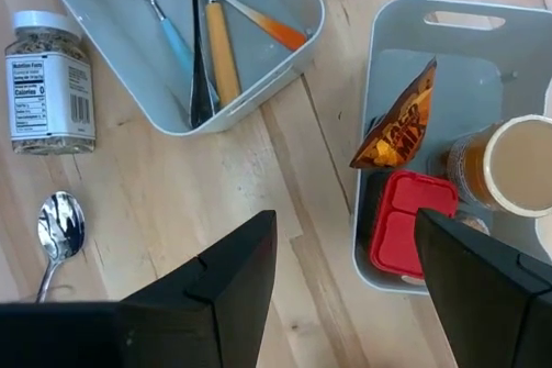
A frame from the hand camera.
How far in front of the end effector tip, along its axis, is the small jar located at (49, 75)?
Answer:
About 17.8 cm
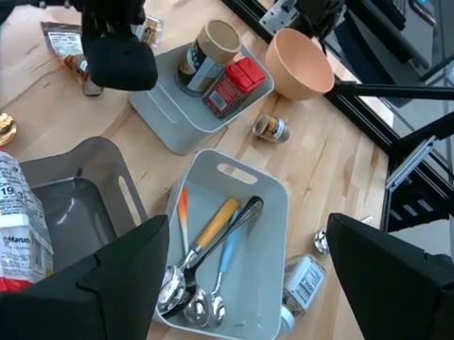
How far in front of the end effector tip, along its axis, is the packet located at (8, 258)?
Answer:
About 6.7 cm
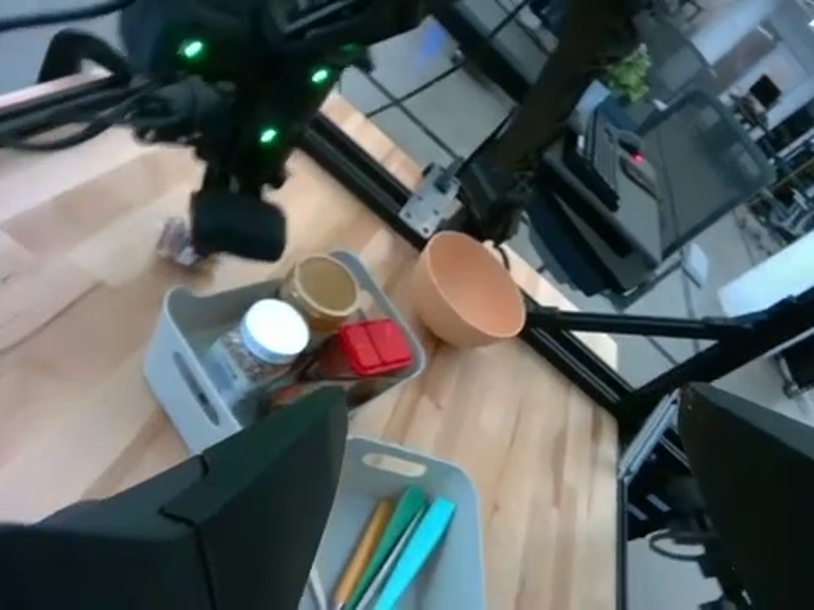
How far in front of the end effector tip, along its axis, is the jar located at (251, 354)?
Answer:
About 23.6 cm
